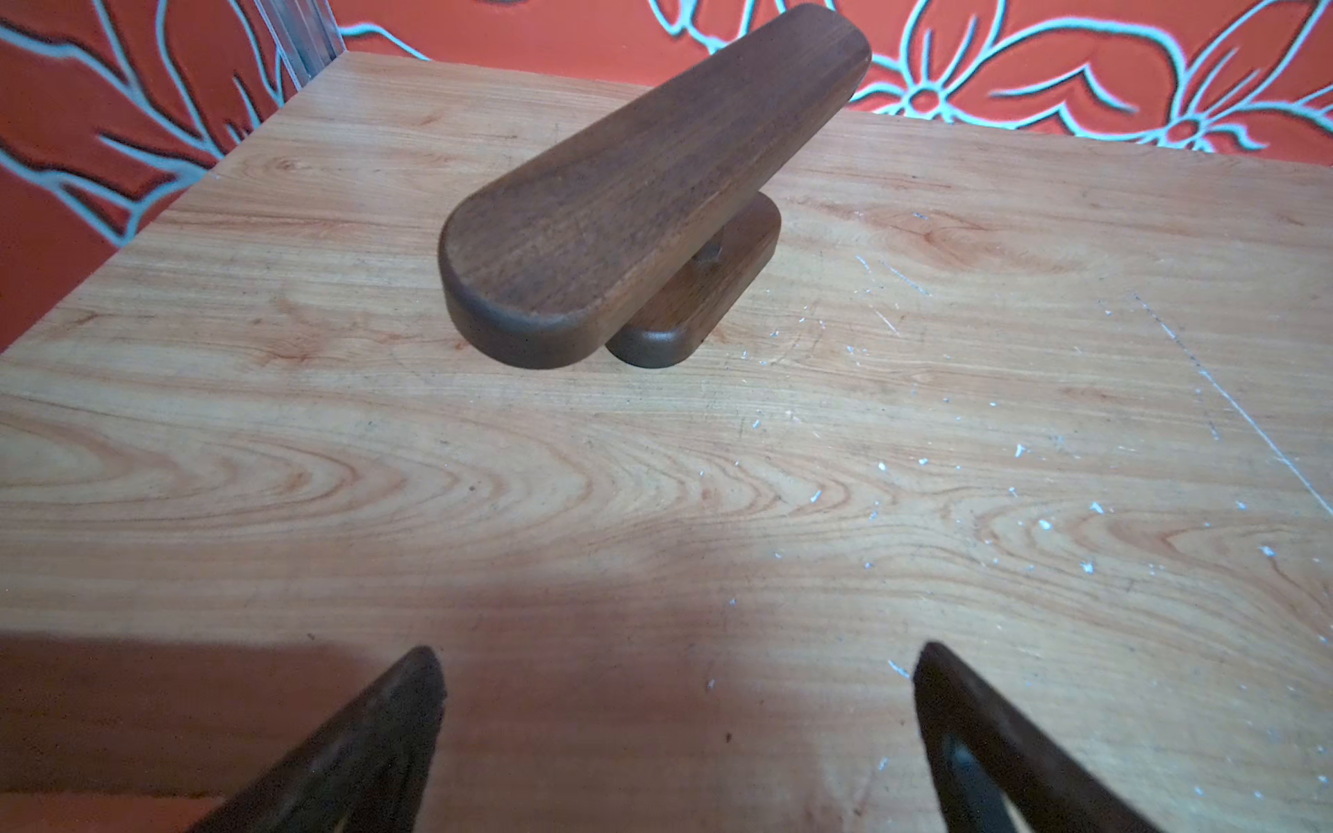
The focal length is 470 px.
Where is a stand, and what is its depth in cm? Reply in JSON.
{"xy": [633, 195], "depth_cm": 14.3}
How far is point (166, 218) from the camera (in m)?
0.242
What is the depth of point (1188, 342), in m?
0.246
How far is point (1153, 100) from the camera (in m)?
0.366
